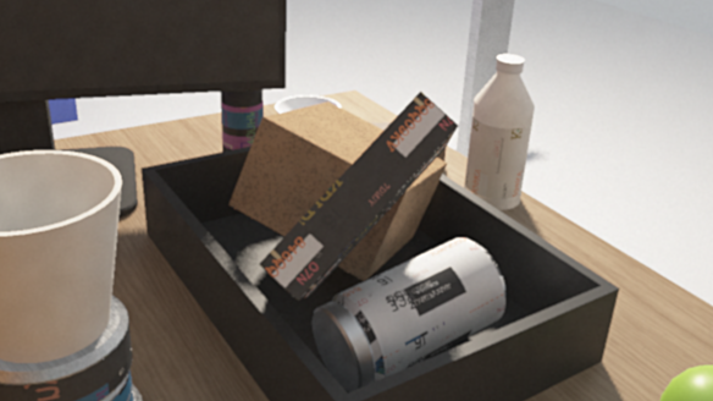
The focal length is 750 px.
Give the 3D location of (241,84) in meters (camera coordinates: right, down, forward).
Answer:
(-0.130, -0.131, 0.858)

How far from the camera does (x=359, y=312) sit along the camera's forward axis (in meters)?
0.554

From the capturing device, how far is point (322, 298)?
69.0cm

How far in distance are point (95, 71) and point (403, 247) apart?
0.374 m

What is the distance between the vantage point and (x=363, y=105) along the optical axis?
1130 mm

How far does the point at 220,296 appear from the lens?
0.623 m

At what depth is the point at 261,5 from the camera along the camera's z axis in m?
0.821

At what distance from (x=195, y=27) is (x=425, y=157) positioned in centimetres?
39.7

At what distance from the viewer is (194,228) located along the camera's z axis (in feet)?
2.136

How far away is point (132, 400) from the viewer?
0.465m

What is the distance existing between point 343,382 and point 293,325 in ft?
0.308

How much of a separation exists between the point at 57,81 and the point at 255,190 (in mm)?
288

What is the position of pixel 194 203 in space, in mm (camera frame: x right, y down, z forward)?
(-166, 3, 785)

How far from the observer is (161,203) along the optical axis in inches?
28.00

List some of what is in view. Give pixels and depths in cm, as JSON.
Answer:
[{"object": "box", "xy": [360, 197], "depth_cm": 52.1}, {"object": "jar", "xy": [408, 313], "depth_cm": 56.0}, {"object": "cup", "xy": [34, 270], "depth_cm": 36.5}]
